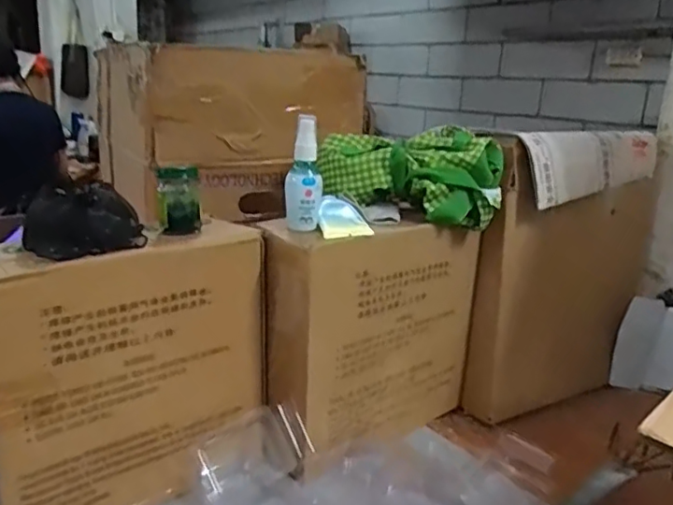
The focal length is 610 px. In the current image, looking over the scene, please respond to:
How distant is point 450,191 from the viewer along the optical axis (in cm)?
70.1

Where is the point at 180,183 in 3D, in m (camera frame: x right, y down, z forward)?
(-0.153, -0.068, 0.595)

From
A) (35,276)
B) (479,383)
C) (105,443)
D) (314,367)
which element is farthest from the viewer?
(479,383)

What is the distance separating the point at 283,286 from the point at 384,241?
4.80 inches

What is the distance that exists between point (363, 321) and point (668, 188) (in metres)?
0.57

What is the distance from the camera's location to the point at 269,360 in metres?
0.68

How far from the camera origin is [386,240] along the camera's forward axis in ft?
2.19

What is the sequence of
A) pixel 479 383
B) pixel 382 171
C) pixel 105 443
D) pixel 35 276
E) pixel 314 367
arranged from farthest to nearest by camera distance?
pixel 479 383 > pixel 382 171 > pixel 314 367 > pixel 105 443 > pixel 35 276

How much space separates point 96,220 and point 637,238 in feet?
2.42

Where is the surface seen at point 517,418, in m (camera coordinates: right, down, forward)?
(0.248, 0.228, 0.831)

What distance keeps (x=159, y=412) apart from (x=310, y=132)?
0.32 m

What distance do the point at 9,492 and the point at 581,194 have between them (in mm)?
715

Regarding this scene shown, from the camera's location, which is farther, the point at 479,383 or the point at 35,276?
the point at 479,383

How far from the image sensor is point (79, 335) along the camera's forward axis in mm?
532

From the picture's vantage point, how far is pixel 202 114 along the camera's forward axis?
33.09 inches

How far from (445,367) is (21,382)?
19.73 inches

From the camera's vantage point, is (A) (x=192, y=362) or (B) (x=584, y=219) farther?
(B) (x=584, y=219)

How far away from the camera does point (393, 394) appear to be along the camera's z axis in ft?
2.43

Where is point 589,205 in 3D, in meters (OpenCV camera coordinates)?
(0.346, -0.065, 0.830)

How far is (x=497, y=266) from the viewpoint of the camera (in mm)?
770

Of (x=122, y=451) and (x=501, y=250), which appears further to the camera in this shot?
(x=501, y=250)

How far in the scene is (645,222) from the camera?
88.3 cm

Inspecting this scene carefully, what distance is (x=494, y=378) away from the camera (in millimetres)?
804
